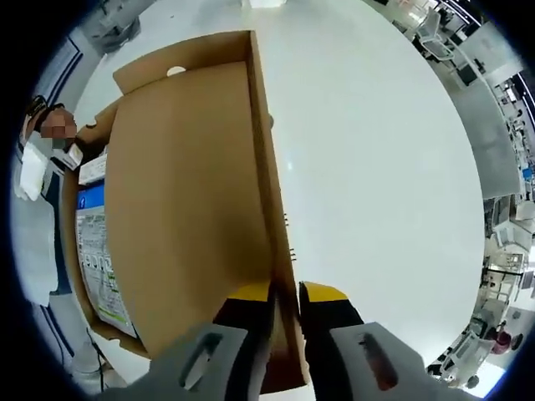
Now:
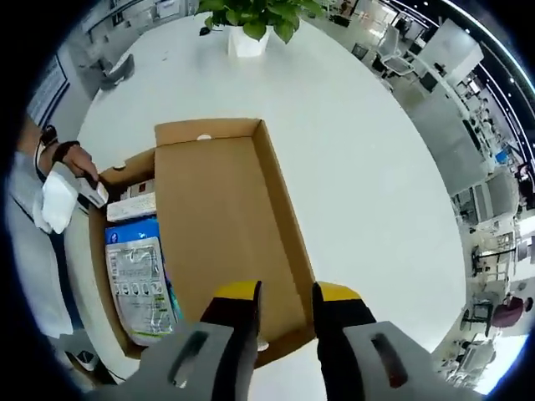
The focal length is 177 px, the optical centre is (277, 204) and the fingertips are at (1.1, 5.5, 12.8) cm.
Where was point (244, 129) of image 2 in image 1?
[228, 50]
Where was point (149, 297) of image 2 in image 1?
[104, 273]
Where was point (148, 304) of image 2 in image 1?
[104, 281]
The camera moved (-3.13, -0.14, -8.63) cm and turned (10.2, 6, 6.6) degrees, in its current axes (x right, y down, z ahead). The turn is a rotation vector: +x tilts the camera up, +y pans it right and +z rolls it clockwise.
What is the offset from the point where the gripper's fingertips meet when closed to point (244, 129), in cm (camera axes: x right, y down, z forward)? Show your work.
Match in image 1: (228, 50)
Lens distortion: too large to triangulate
Estimated depth ≈ 24.5 cm
Right of the camera ≈ -5.0 cm
Down from the camera ≈ -11.2 cm
Offset = (right, down, depth) - fingertips = (-5.0, -11.2, 24.5) - (1.1, 5.5, 12.8) = (-6.1, -16.7, 11.7) cm
Between the fingers? no
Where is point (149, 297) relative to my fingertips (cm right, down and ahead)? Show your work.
Match in image 1: (104, 273)
Lens distortion: too large to triangulate
Estimated depth ≈ 16.4 cm
Right of the camera ≈ -17.0 cm
Down from the camera ≈ 12.3 cm
Offset = (right, down, depth) - fingertips = (-17.0, 12.3, 16.4) - (1.1, 5.5, 12.8) = (-18.1, 6.8, 3.6) cm
Between the fingers? no
